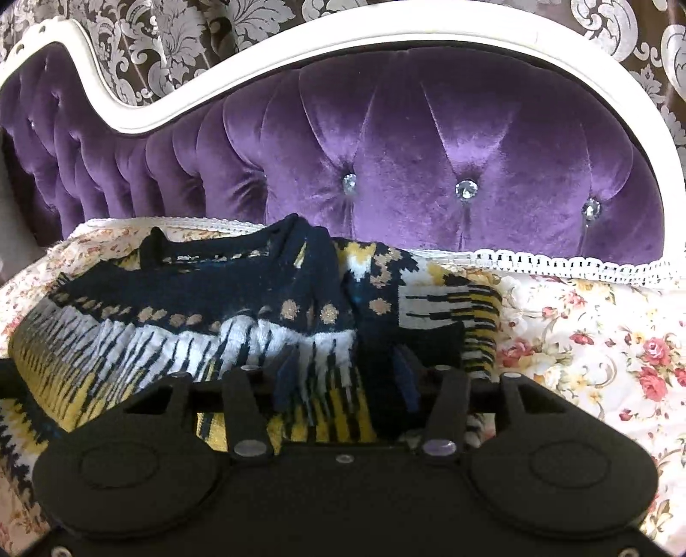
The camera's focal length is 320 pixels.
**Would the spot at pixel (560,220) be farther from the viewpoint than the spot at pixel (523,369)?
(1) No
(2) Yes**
2

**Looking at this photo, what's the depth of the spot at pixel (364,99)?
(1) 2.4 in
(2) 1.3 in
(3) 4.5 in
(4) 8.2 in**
4

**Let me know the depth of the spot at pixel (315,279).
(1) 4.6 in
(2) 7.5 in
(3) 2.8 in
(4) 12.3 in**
2

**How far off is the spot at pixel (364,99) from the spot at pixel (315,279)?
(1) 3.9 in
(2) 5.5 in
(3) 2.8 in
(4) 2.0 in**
2

